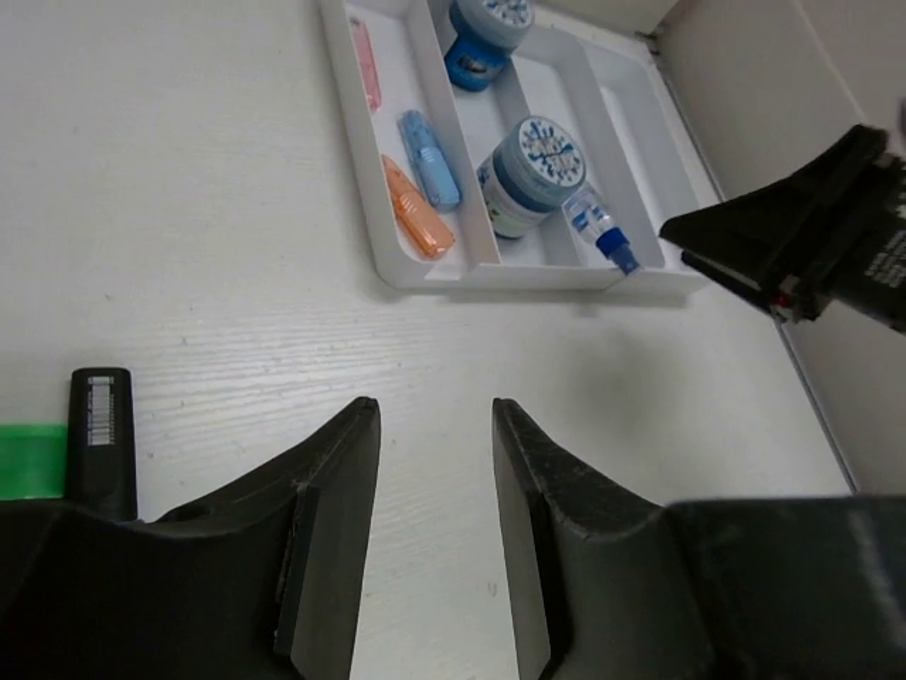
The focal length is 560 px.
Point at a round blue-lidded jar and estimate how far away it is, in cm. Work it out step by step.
Pixel: (479, 31)
Opposite edges: (440, 46), (517, 46)
Size in the image = 517 - 440 = 77 px
True size: about 6.4 cm
Distance = focal length * true size / size in the image = 560 * 6.4 / 77 = 46.5 cm
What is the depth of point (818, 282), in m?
0.313
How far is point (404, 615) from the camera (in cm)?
29.9
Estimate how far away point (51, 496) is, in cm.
22.9
